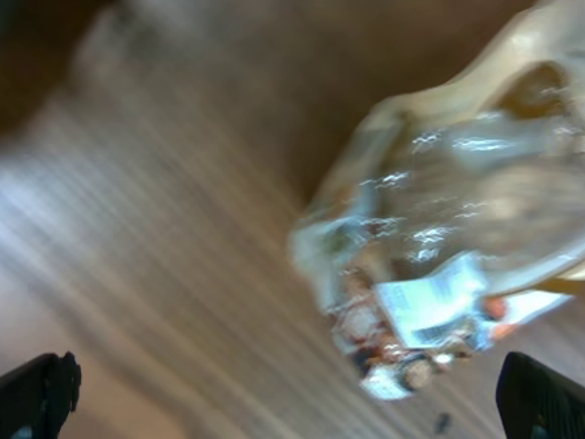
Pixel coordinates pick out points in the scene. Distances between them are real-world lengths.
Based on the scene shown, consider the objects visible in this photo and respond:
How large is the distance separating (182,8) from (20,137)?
8.5 cm

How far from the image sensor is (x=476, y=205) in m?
0.158

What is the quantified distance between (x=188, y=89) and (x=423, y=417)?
7.81 inches

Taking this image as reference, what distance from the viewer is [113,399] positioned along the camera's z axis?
0.212 m

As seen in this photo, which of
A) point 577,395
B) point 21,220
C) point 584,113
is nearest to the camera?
point 577,395

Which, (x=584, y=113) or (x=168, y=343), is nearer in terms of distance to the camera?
(x=584, y=113)

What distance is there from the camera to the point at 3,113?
0.173 m

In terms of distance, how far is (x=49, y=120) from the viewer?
6.88 inches

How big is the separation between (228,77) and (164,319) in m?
0.113

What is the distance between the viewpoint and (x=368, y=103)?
0.179 m

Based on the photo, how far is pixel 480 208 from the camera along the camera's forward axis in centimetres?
15.8

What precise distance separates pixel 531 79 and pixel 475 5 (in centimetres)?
3.7

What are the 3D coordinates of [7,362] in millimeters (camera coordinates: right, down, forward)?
(-138, 69, 203)

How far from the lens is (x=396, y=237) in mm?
162

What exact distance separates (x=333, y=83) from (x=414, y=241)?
71 mm

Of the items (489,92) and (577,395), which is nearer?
(577,395)

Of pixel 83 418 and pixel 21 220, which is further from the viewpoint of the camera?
pixel 83 418

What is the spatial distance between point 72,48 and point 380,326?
17.2cm

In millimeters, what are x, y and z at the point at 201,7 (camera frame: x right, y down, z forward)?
(-35, -82, 167)

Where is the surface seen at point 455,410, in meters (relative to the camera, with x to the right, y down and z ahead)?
(0.085, 0.100, 0.225)

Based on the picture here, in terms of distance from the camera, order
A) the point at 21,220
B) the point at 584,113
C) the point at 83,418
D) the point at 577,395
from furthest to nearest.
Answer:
the point at 83,418, the point at 21,220, the point at 584,113, the point at 577,395

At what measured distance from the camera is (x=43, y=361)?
0.285 feet

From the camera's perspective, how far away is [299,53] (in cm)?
17.3
